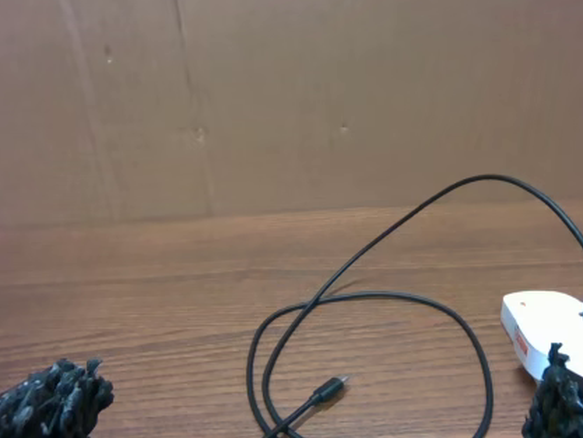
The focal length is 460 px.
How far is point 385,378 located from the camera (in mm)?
337

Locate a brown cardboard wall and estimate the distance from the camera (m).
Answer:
[295, 98], 0.579 m

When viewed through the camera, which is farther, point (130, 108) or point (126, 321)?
point (130, 108)

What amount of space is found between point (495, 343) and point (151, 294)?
0.337 metres

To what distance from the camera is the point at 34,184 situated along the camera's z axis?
2.197ft

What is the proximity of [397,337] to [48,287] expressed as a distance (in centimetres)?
39.0

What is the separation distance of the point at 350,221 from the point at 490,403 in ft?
1.054

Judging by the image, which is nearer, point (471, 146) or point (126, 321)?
point (126, 321)

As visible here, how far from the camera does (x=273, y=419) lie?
12.40 inches

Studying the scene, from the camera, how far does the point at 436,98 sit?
559 millimetres

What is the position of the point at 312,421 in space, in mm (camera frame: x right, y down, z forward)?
(15, 139, 309)

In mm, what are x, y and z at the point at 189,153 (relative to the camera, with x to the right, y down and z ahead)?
(-137, -89, 625)

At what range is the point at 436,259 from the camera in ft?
1.584

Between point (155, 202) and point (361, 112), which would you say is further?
point (155, 202)

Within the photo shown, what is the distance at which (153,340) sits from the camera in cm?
41.2

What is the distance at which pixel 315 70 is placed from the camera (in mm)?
563

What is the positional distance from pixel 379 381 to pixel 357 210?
0.318m

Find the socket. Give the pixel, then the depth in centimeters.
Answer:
[573,337], 27.6 centimeters

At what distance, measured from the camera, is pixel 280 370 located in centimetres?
35.8
